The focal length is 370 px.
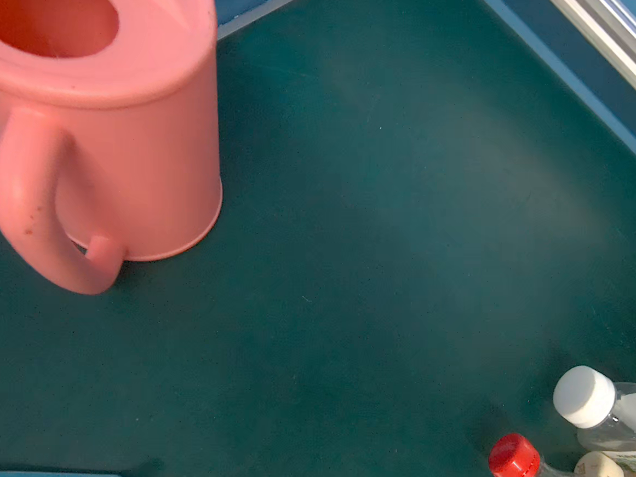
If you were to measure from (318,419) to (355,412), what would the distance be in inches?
0.96

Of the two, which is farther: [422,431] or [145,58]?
[422,431]

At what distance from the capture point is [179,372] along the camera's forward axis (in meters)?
0.22

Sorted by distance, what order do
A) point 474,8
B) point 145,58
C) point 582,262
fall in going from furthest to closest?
point 474,8, point 582,262, point 145,58

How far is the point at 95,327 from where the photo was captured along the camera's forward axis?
220 millimetres

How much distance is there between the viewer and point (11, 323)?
215 millimetres

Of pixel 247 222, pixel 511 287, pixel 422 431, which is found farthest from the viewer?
pixel 511 287

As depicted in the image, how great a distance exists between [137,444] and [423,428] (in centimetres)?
16.7

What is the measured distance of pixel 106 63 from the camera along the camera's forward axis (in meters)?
0.15

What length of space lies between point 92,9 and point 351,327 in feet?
0.62

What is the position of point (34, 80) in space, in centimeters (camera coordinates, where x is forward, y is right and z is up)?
(14.1, -8.4, 4.3)

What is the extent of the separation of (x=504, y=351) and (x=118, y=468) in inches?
10.22

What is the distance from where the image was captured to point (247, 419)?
0.21 m

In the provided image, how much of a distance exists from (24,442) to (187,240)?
0.395ft

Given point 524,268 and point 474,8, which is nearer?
point 524,268

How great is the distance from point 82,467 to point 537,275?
1.117 ft

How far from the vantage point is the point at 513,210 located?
32.8 centimetres

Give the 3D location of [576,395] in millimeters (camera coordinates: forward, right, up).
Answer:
(218, 181, -102)

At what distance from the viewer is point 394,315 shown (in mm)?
257

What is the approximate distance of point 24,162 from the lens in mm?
142

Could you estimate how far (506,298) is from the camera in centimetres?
28.3

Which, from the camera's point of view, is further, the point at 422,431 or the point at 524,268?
the point at 524,268

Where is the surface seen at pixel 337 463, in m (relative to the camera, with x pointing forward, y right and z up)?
(0.208, 0.012, -0.128)
